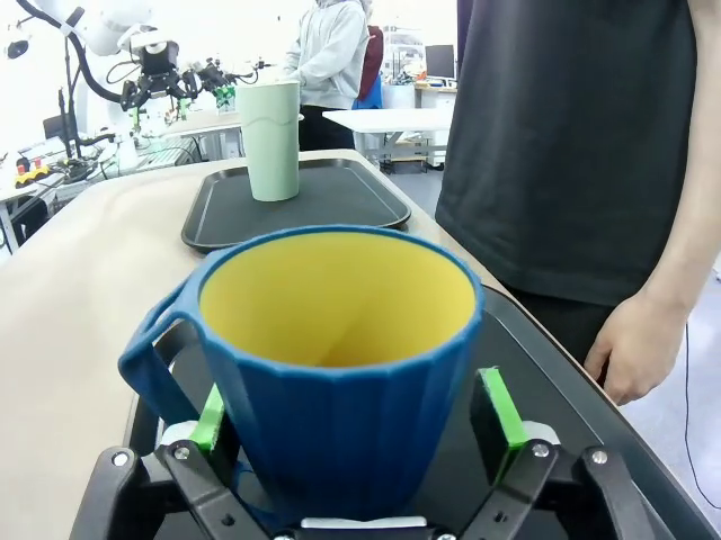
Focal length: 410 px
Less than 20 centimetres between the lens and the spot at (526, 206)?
nope

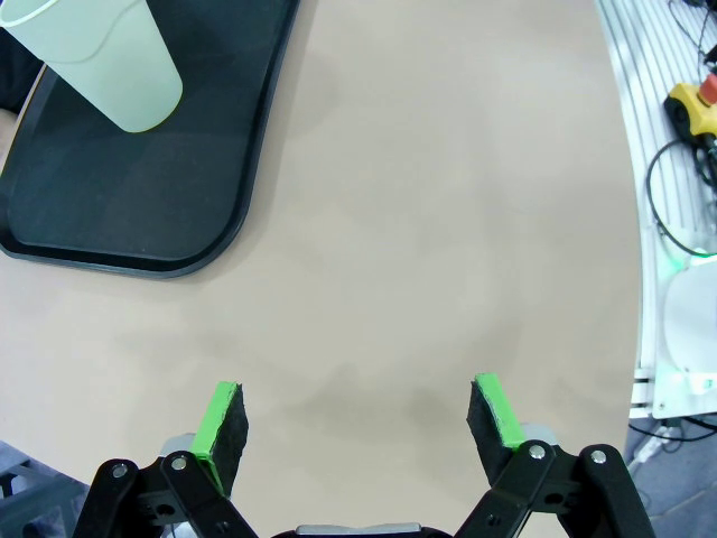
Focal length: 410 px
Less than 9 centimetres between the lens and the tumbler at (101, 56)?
nope

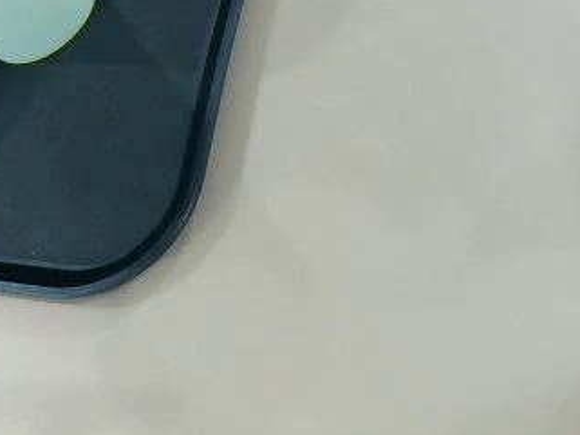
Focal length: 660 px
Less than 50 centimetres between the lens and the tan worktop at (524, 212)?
yep

